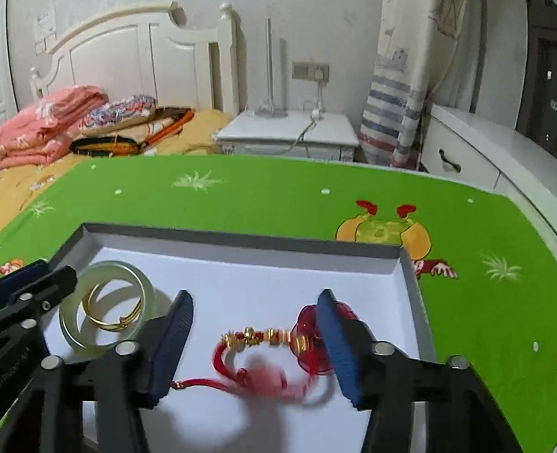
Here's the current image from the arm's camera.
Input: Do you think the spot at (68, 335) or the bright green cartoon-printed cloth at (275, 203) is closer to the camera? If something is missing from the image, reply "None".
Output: spot at (68, 335)
